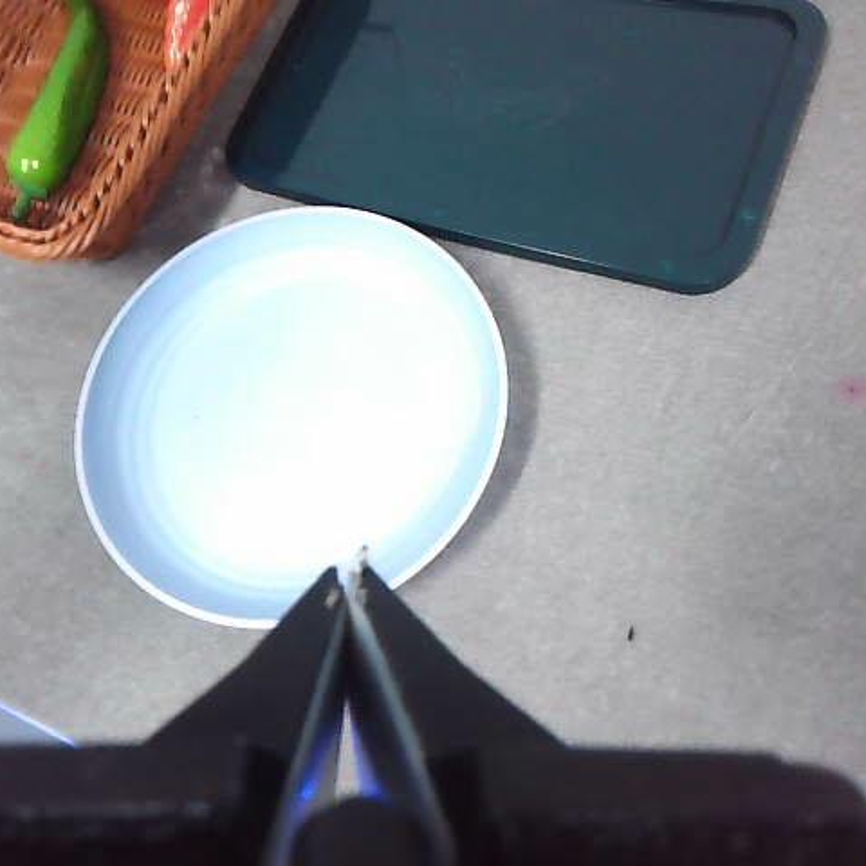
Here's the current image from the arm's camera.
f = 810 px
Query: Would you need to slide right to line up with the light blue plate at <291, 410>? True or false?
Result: False
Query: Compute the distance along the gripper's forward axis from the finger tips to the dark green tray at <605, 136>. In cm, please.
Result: 31 cm
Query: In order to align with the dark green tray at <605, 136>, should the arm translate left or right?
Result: Right
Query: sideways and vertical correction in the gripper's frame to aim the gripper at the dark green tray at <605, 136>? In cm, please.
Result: Right: 12 cm and up: 6 cm
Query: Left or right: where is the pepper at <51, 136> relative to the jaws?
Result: Left
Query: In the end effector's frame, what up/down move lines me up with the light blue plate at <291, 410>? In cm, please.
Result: Down: 6 cm
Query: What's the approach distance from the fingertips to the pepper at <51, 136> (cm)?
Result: 35 cm
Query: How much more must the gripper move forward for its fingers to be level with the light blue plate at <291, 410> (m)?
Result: 0.25 m
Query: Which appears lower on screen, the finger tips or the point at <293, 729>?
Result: The point at <293, 729>
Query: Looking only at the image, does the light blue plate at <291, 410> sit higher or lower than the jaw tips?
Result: Higher
